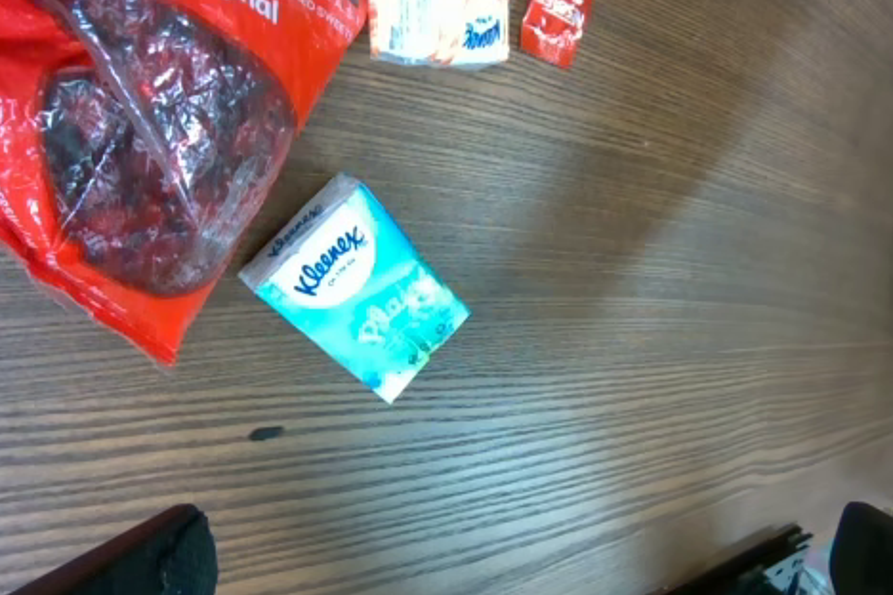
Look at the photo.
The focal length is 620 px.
**Question:** Forward gap along the gripper's pointing direction between gripper tips and the red packet at (558, 10) in centimeters?
**Answer:** about 21.9 centimetres

**Question:** Fingertips to the teal tissue pack: how far in centimeters?
**Answer:** about 14.0 centimetres

**Question:** Please estimate the fingertips' distance from the red bag at (117, 88). (in centimeters)
**Answer:** about 13.1 centimetres

**Question:** In the gripper frame, how far must I translate up or down so I'm aligned with the red packet at (558, 10) in centimeters?
**Answer:** 7.5 centimetres up

**Question:** Does the red packet at (558, 10) appear on the right-hand side relative to the gripper? (yes/no)
**Answer:** yes

